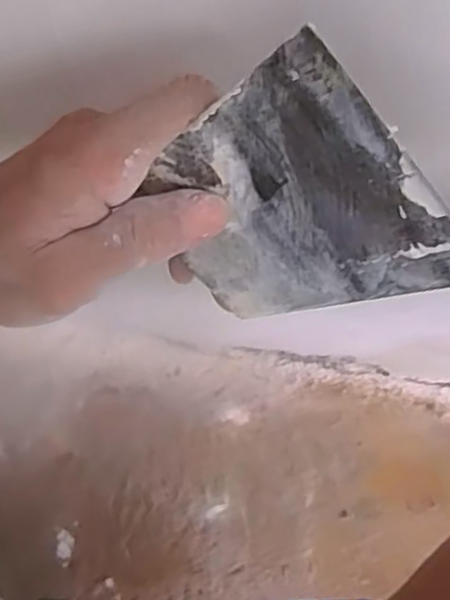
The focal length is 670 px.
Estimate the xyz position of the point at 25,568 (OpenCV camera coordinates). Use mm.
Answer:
(-213, 283, 691)

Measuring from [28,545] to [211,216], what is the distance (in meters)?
0.589

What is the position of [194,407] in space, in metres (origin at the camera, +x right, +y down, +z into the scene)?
(-0.037, 0.121, 0.762)

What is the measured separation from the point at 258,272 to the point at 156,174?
0.054 m

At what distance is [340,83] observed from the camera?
0.182m

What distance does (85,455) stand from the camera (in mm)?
723

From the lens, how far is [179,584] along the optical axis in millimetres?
708

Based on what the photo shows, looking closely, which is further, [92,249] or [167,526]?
[167,526]

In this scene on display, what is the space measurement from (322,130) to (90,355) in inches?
23.35

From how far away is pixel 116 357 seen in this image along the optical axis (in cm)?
75.3

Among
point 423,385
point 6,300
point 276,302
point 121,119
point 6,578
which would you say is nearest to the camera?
point 121,119

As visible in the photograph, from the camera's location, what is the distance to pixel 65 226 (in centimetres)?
21.4

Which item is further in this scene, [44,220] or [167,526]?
[167,526]

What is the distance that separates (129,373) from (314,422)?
21.7 centimetres

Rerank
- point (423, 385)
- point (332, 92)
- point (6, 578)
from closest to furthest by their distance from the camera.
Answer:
point (332, 92), point (6, 578), point (423, 385)

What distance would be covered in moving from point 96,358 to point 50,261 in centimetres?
54.6

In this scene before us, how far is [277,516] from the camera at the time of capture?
2.435 ft

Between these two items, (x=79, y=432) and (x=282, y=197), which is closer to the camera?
(x=282, y=197)

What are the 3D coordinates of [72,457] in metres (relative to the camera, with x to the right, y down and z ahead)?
(-0.169, 0.171, 0.720)

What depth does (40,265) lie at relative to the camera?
21.9 cm

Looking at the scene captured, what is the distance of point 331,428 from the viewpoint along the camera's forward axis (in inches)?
30.58

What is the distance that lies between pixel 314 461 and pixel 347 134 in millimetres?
619

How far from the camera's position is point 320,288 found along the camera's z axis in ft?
0.812
